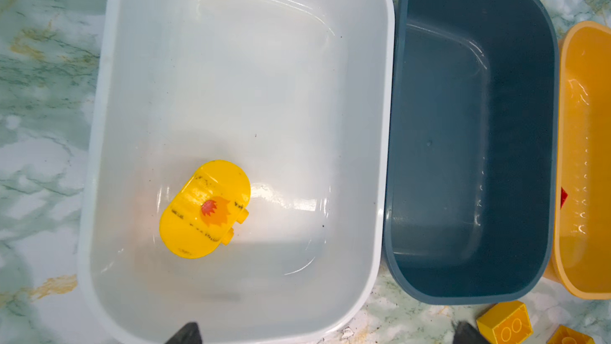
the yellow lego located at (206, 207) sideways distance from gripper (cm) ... left: 7.4
